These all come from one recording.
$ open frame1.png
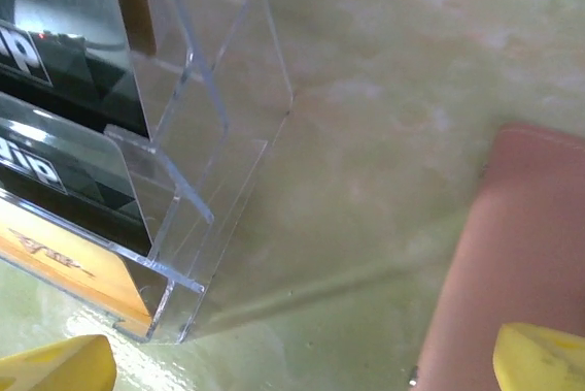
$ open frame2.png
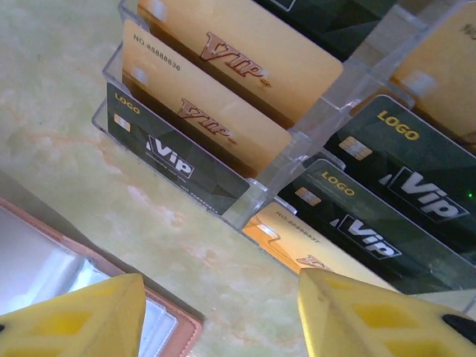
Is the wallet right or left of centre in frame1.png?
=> right
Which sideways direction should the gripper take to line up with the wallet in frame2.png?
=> left
